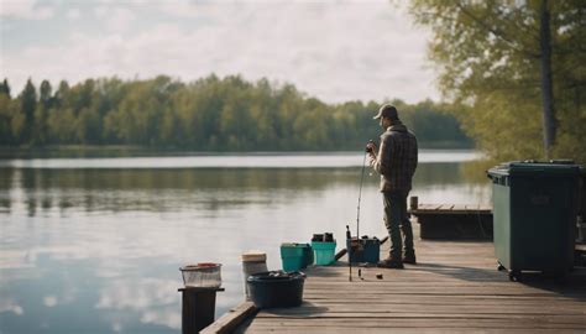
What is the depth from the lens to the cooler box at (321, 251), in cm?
903.1
